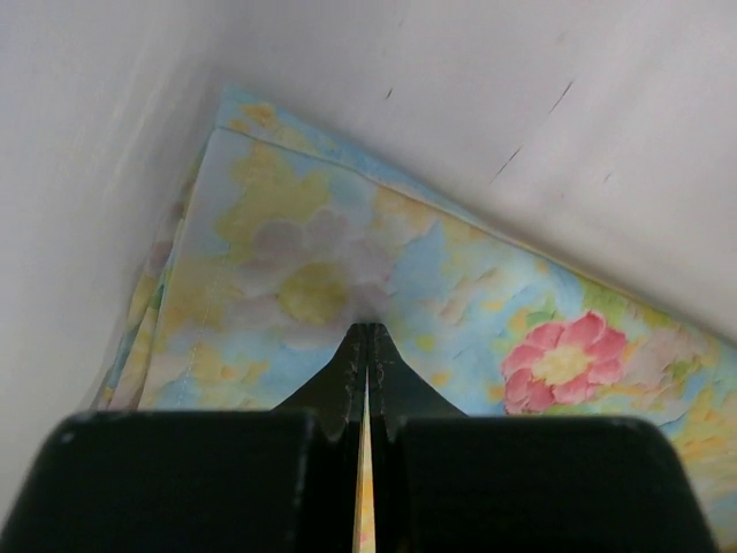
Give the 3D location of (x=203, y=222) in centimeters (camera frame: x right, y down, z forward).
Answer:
(-4.5, -1.4, 12.1)

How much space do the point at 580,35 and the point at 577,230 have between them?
6.4cm

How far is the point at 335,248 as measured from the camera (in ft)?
0.433

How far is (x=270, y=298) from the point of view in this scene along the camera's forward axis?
5.35 inches

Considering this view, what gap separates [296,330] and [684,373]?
149 millimetres

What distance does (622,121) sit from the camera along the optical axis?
15.0cm

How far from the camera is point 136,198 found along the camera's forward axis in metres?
0.134

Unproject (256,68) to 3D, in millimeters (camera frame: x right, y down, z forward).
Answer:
(-32, -58, 126)

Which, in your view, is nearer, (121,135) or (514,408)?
(121,135)

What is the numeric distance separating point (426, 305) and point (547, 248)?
0.176 ft

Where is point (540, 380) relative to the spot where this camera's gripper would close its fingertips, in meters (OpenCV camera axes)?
(0.064, 0.021, 0.015)

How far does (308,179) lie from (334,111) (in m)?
0.026

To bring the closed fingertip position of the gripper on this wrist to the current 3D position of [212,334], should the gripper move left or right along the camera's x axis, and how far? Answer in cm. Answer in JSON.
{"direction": "left", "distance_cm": 4.7}

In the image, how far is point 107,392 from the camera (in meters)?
0.151

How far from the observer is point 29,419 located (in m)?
0.157

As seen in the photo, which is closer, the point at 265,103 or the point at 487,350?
the point at 265,103

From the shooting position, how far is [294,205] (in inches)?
4.90

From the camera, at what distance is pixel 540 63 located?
0.138 meters

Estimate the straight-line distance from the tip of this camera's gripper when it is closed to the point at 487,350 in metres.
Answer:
0.043

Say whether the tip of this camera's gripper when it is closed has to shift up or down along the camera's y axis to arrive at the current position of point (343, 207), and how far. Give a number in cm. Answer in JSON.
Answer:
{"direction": "up", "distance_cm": 3.7}

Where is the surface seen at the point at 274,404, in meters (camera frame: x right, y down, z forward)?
(-0.033, 0.044, 0.154)

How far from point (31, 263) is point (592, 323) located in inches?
7.16

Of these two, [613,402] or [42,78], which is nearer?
[42,78]

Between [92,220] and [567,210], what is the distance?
0.508ft

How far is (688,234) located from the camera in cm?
17.1
